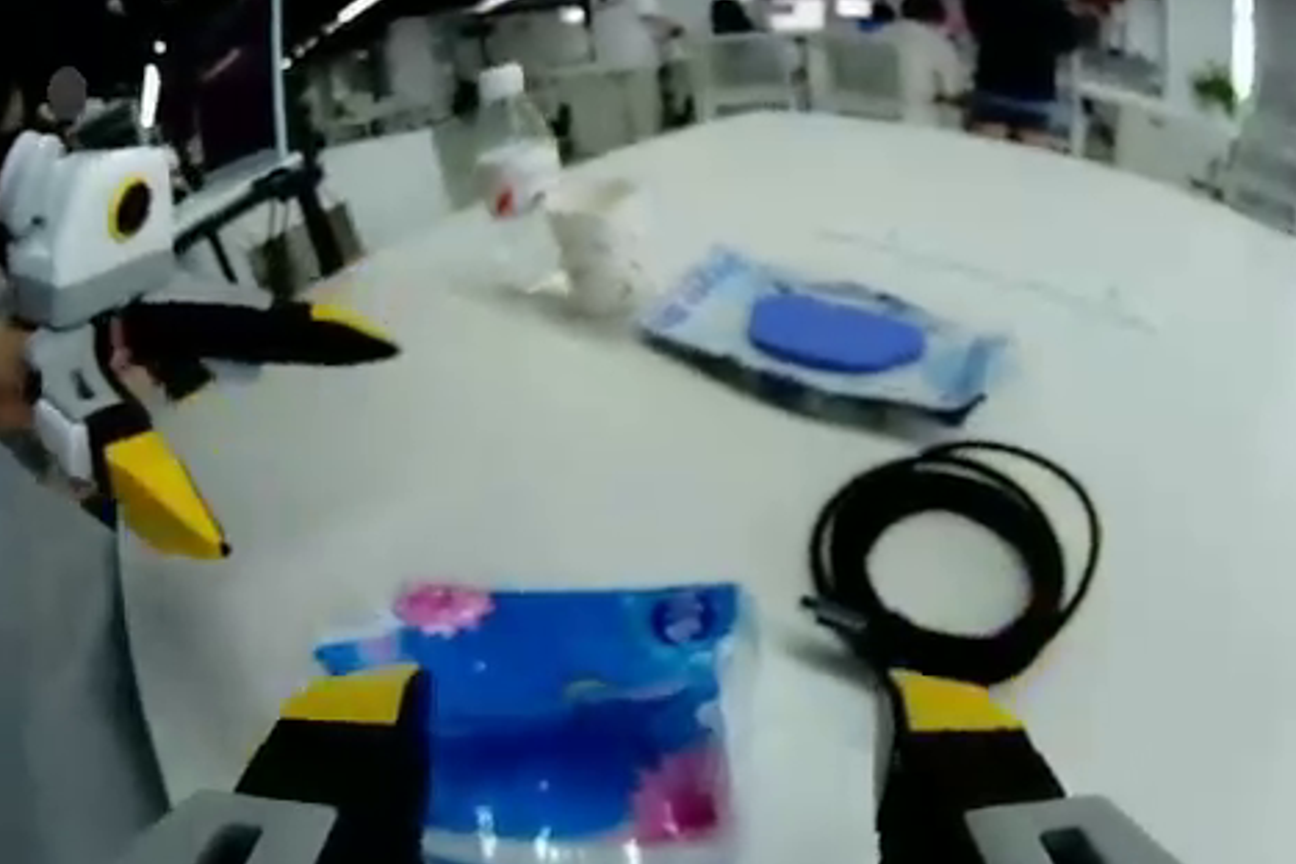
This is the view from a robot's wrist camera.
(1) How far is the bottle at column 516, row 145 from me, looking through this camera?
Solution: 0.379 m
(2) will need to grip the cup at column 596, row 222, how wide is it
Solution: 0.057 m
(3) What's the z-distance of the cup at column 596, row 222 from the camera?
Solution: 0.345 m
